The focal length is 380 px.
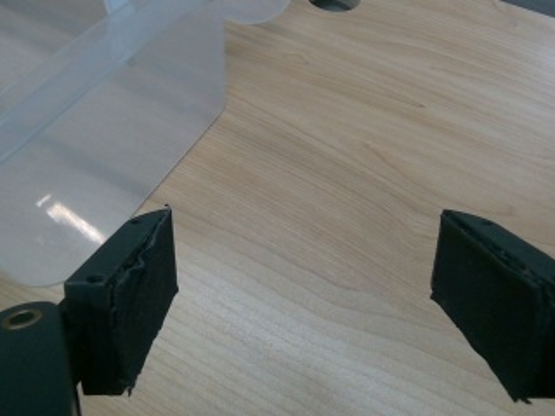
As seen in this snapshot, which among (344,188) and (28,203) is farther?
(344,188)

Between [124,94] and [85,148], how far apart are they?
0.094 ft

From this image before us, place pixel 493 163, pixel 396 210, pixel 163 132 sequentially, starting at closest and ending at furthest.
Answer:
pixel 163 132, pixel 396 210, pixel 493 163

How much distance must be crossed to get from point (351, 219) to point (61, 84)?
157 millimetres

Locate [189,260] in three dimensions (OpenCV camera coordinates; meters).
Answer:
(-0.046, 0.028, 0.197)

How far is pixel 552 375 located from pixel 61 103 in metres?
0.148

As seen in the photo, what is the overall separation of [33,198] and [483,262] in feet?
0.507

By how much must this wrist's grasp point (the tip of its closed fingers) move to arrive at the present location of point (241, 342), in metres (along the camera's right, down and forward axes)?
(-0.024, 0.057, 0.065)

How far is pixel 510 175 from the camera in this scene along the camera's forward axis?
9.72 inches

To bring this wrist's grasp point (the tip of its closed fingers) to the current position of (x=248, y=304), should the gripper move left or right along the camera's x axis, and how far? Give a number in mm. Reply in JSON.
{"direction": "left", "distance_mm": 21}

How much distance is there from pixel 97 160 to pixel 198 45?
78 millimetres

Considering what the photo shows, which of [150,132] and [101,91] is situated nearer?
[101,91]

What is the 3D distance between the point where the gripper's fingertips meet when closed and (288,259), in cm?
9.2

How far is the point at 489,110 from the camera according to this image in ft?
0.914

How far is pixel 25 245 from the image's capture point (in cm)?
15.8

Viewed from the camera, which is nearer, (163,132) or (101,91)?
(101,91)

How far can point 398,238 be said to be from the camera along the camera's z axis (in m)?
0.214

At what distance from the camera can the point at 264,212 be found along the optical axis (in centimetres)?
21.6

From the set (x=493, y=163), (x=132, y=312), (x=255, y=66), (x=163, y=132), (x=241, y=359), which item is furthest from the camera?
(x=255, y=66)

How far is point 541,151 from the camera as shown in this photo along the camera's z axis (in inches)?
10.25

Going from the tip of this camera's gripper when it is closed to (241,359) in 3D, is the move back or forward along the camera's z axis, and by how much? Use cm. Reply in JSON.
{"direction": "forward", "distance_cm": 6.1}

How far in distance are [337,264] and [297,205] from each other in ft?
0.137

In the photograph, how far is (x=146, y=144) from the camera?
19.5cm

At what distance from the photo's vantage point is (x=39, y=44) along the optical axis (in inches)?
10.85

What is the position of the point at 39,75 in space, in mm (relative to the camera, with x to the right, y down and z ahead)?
(-74, -41, 115)

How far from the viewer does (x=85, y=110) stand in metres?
0.150

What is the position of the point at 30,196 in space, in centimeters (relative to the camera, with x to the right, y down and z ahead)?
(-9.6, -0.4, 14.4)
